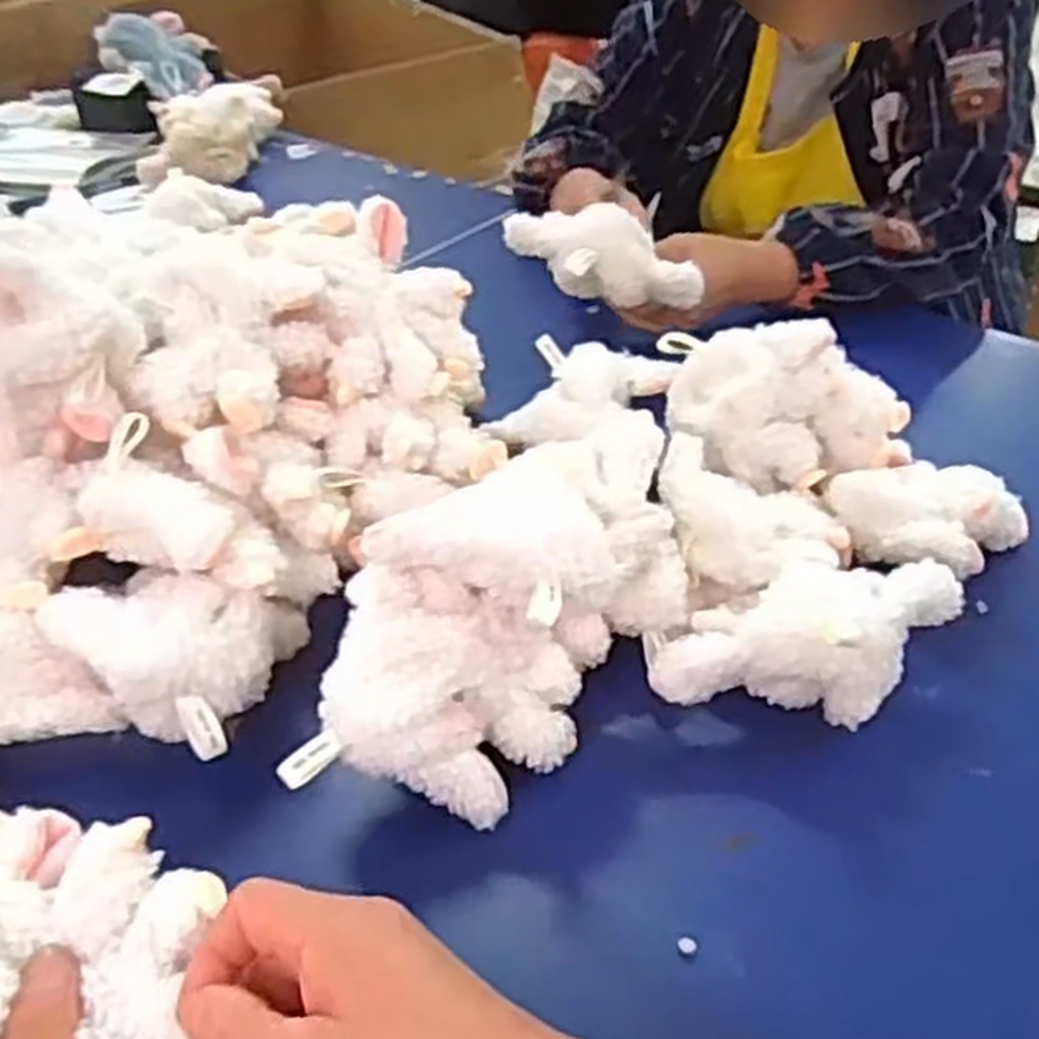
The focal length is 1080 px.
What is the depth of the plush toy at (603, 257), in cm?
77.0
